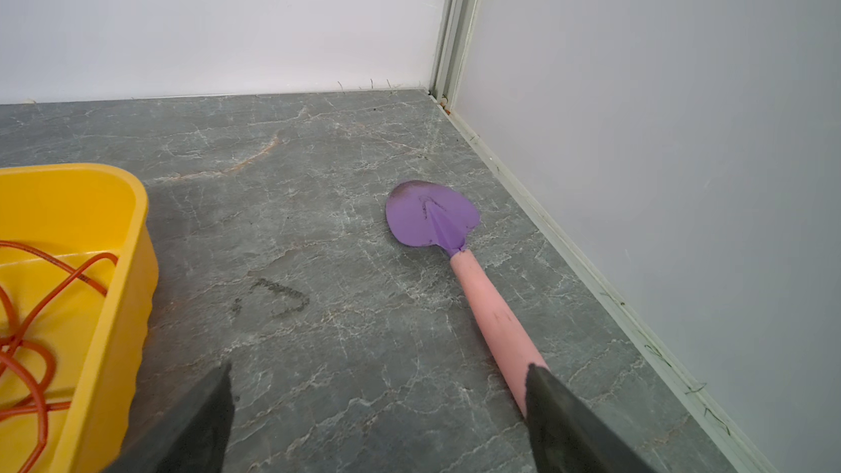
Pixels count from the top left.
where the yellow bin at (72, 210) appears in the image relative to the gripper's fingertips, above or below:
above
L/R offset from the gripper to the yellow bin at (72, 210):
left: 19 centimeters
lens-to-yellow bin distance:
21 centimeters
